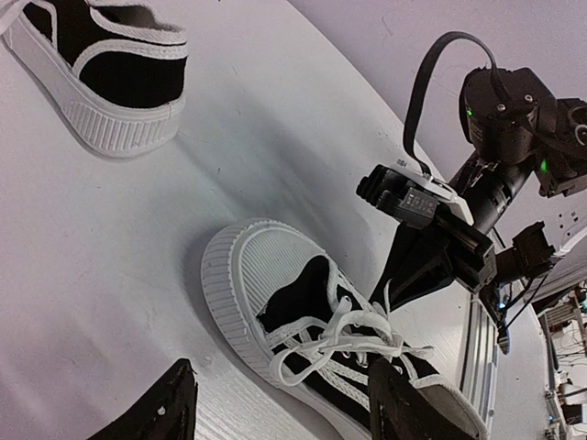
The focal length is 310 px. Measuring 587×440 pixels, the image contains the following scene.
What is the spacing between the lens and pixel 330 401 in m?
0.148

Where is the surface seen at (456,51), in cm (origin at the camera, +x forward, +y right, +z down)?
(50.3, 34.1, -32.5)

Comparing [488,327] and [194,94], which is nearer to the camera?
[194,94]

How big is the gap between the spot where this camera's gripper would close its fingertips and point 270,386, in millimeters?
103

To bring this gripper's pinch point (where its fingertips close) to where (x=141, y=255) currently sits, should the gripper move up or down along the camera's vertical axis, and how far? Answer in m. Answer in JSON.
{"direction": "up", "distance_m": 0.027}

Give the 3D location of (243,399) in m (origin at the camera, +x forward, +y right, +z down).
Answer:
(0.165, -0.026, 0.112)

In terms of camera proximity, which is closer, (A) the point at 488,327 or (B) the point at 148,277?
(B) the point at 148,277

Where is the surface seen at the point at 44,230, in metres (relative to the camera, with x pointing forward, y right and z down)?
(0.139, -0.135, 0.009)

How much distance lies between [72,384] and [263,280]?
0.389 feet

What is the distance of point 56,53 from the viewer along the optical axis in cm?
14.4

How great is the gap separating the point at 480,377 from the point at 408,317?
180mm

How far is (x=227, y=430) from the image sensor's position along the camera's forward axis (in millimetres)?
150

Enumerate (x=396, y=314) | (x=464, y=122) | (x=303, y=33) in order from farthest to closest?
1. (x=303, y=33)
2. (x=396, y=314)
3. (x=464, y=122)

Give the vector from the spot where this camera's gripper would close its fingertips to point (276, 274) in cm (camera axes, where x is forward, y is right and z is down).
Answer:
(8.3, -0.6, -1.7)

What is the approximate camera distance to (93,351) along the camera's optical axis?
12.9cm

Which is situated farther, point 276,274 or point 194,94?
point 194,94

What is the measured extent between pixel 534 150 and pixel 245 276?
0.246 m

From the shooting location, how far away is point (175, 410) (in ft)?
0.237

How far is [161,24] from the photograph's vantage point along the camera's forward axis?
163mm

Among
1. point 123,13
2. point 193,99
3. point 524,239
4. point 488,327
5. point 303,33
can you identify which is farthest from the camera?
point 303,33

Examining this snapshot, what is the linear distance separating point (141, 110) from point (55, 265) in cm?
10.0

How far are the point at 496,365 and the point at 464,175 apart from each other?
355mm

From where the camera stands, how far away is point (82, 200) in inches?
6.34

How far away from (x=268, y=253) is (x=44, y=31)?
0.702 feet

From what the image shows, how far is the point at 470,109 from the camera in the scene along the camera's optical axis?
0.632ft

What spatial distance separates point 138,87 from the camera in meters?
0.154

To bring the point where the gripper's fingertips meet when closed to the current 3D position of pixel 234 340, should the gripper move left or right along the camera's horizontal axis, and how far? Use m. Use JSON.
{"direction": "left", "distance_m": 0.028}
